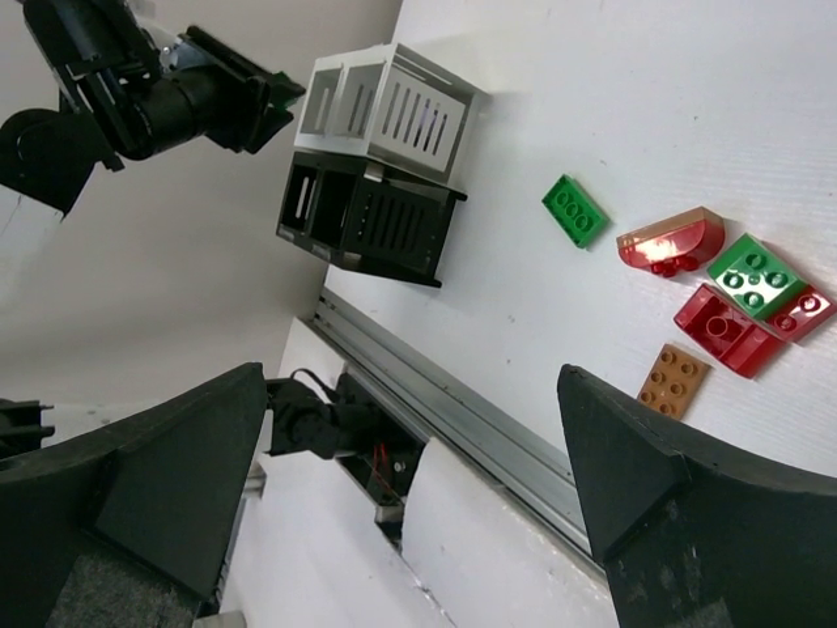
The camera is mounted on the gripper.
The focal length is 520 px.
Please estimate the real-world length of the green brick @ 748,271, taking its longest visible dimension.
45 mm
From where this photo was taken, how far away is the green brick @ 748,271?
298 mm
